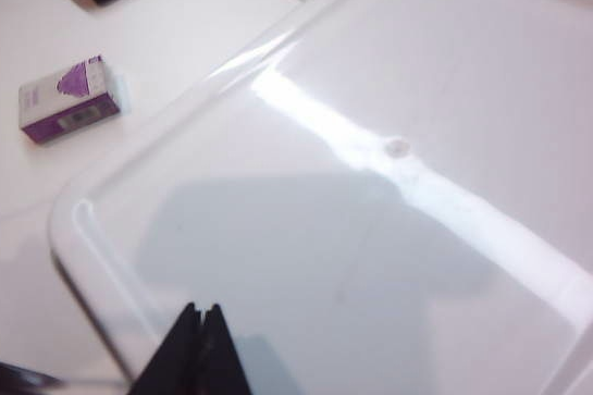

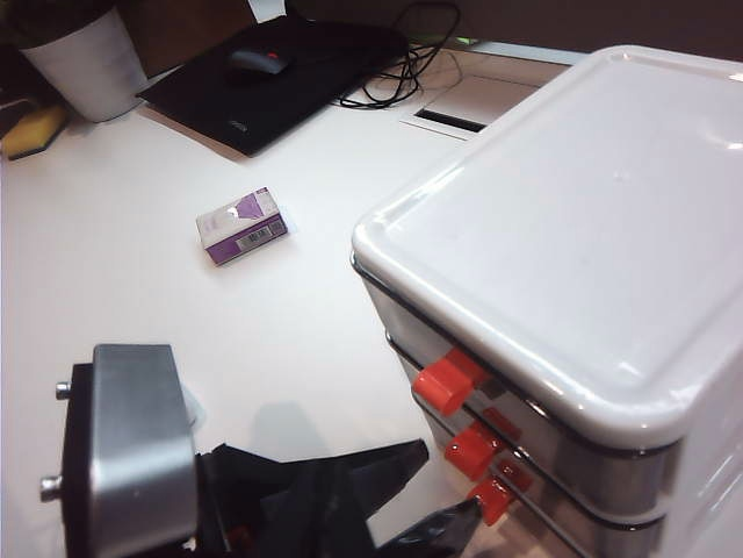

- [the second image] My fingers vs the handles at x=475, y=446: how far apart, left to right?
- Right: 4.7 cm.
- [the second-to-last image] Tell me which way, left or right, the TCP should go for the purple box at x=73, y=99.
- Left.
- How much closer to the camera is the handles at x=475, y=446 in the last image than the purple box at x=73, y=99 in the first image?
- 17.9 cm.
